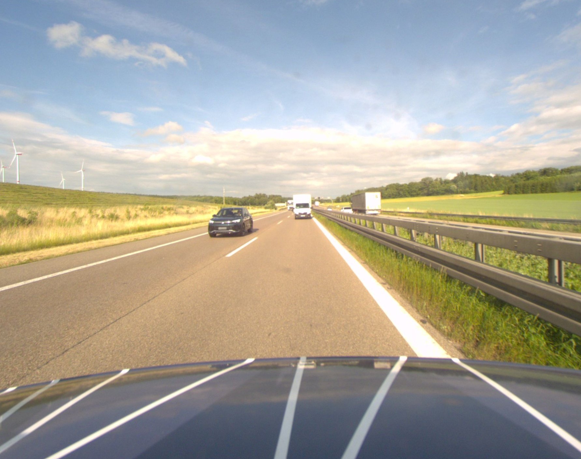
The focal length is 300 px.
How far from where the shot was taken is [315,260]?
9.02m

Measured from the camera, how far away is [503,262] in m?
3.39

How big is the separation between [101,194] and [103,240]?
73880 mm

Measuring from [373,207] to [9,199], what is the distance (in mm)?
54302

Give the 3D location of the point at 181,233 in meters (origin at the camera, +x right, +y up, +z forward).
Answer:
(-7.87, -0.21, 22.16)

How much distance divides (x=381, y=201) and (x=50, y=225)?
4065 cm

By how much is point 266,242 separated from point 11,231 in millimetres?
19332

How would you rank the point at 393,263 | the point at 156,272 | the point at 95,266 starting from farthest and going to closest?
1. the point at 95,266
2. the point at 156,272
3. the point at 393,263

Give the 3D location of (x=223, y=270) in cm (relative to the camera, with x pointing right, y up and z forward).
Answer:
(-178, -108, 823)

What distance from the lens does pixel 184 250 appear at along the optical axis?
487 inches

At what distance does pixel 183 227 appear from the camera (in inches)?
1091

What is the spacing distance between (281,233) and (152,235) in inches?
375

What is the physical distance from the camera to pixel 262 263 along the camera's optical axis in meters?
8.92

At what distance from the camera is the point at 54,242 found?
15.4 meters

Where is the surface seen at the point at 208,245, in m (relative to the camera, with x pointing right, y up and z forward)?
(-3.74, -0.69, 13.90)

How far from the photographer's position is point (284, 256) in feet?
32.9

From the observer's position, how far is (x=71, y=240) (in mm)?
16704

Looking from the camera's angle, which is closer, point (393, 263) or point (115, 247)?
point (393, 263)

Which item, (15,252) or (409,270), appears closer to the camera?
(409,270)

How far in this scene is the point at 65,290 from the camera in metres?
6.83

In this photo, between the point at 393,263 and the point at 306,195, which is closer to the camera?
the point at 393,263

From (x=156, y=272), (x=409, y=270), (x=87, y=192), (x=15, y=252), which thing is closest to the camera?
(x=409, y=270)

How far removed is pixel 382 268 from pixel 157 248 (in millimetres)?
10485
